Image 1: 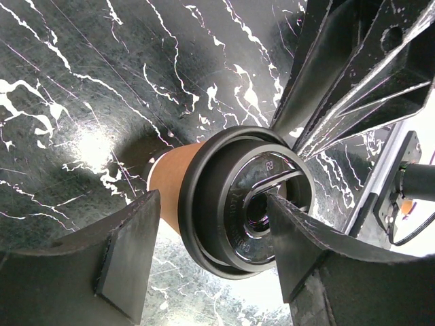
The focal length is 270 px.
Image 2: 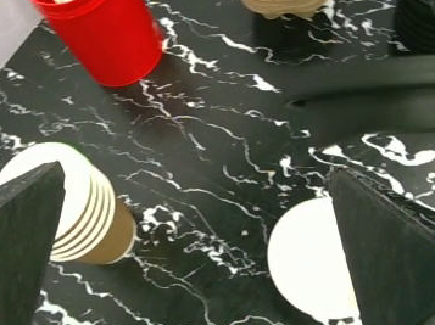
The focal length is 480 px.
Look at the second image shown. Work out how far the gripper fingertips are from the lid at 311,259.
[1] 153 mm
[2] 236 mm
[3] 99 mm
2
